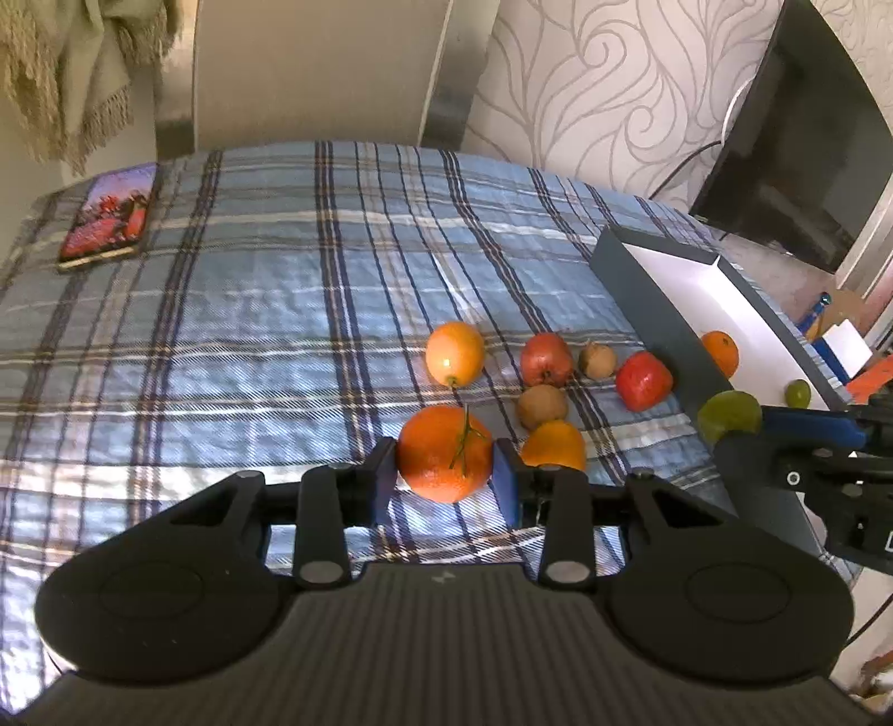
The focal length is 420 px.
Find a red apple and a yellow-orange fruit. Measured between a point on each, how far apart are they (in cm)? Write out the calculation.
Red apple: pixel (546, 361), depth ≈ 21.8 cm
Yellow-orange fruit: pixel (455, 353), depth ≈ 20.5 cm
Gap across the image ≈ 4.9 cm
Depth gap = 21.8 - 20.5 = 1.3 cm
Total distance = √(gap across the image² + depth gap²) = √(4.9² + 1.3²) = 5.1 cm
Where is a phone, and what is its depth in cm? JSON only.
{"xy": [109, 215], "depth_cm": 24.6}
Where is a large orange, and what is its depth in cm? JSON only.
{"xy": [445, 453], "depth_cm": 13.6}
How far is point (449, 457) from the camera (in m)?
0.136
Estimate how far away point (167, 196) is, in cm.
28.7
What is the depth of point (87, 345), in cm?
17.4
